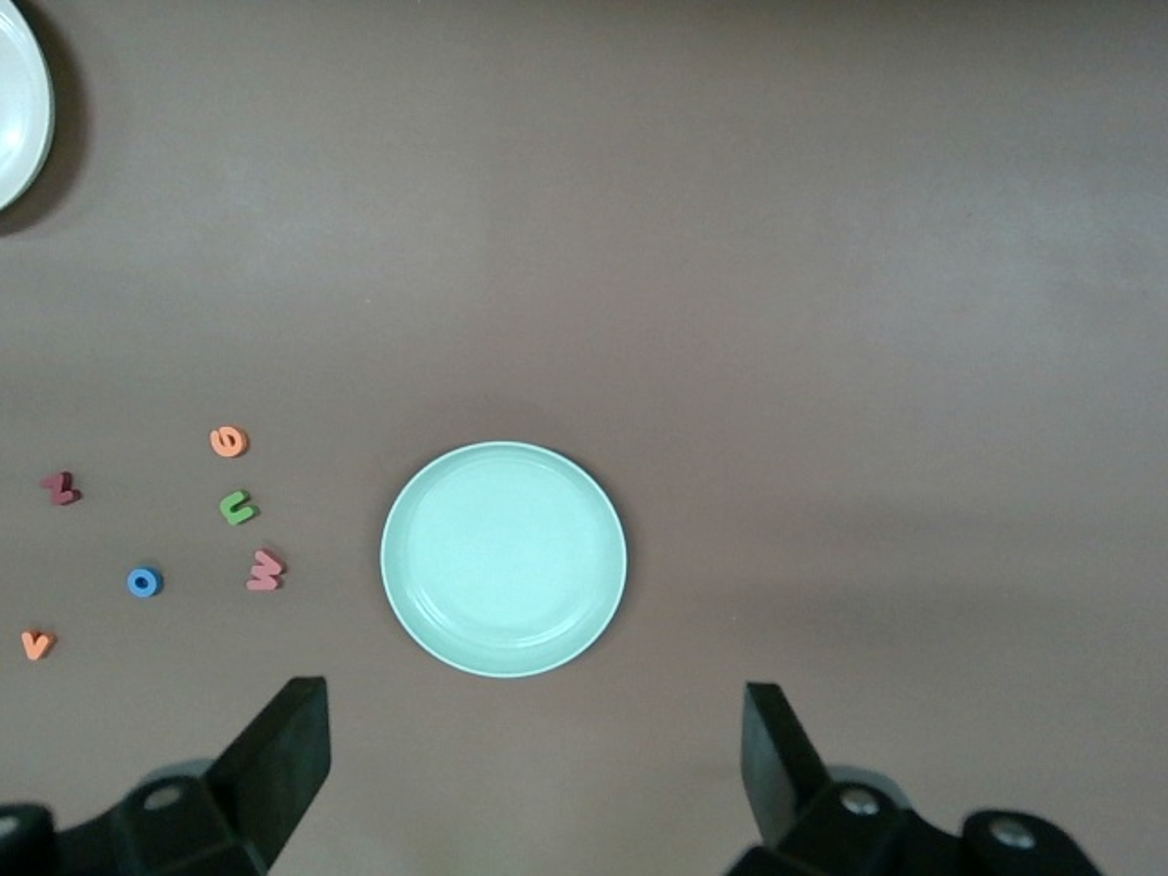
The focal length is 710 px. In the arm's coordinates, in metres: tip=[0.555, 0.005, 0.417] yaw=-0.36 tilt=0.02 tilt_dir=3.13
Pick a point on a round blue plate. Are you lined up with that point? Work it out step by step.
Round blue plate: at (504, 557)
Spot straight below the gripper: (581, 450)
Gap right in the image ≈ -0.066 m
Gap up in the image ≈ -0.090 m
Image right, in the arm's axes = (cos(yaw), sin(yaw)) = (cos(-0.36), sin(-0.36)) = (0.936, -0.352)
Image up, in the arm's axes = (-sin(yaw), cos(yaw)) = (0.352, 0.936)
Move = gap right × image right + gap up × image up = -0.066 × (0.936, -0.352) + (-0.090) × (0.352, 0.936) = (-0.093, -0.061) m
New position = tip + move = (0.555, 0.005) + (-0.093, -0.061) = (0.462, -0.056) m
Distance to move = √((-0.093)² + (-0.061)²) = 0.111 m
Lined up (within 0.02 m)? 0.111 ≥ 0.02, so no
